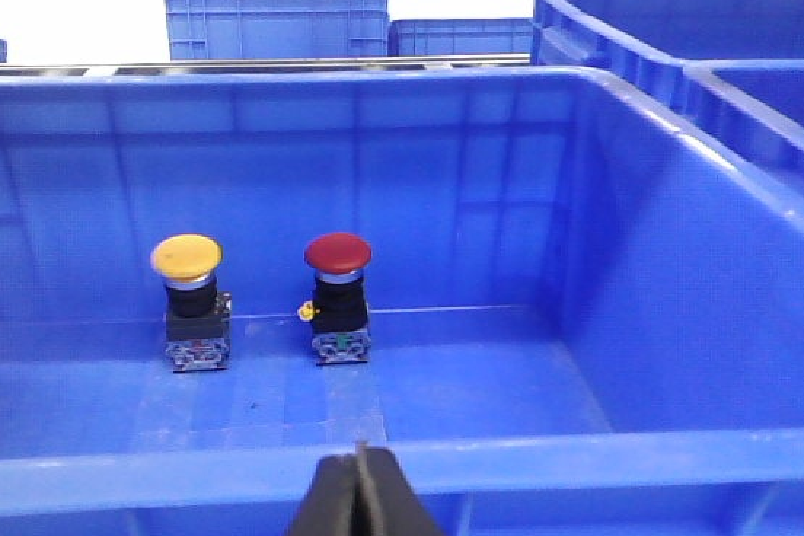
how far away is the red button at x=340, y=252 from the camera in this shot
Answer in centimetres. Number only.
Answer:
39.6
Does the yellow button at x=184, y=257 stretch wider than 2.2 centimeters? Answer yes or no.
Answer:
Yes.
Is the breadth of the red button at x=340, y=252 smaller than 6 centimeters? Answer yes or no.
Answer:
Yes.
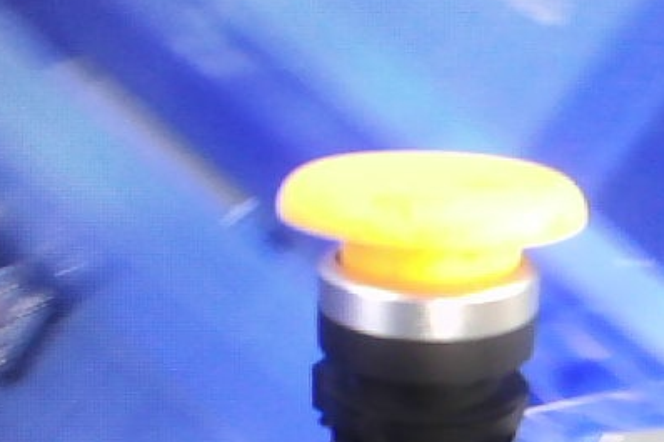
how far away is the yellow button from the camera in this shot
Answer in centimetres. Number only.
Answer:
9.8
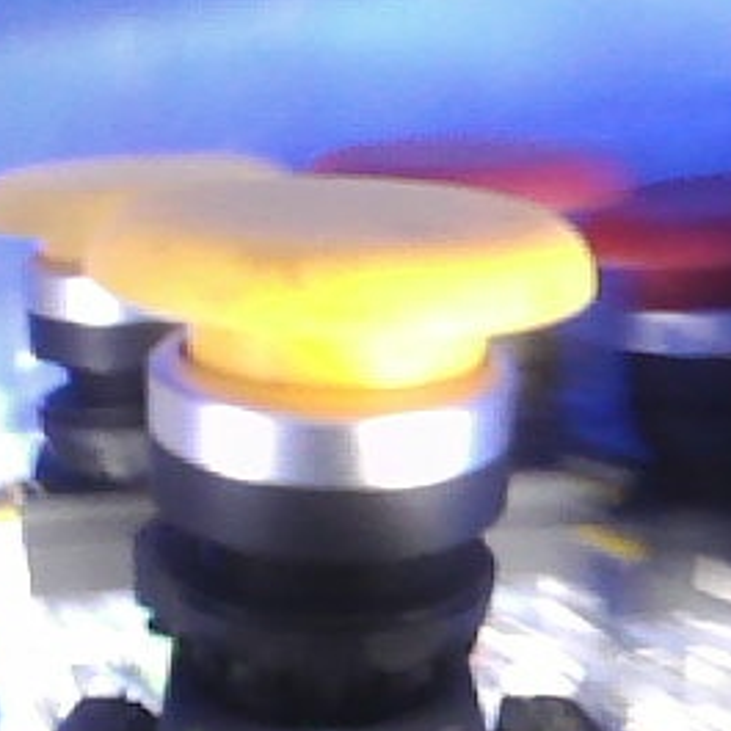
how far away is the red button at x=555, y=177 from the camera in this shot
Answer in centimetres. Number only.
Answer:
15.8
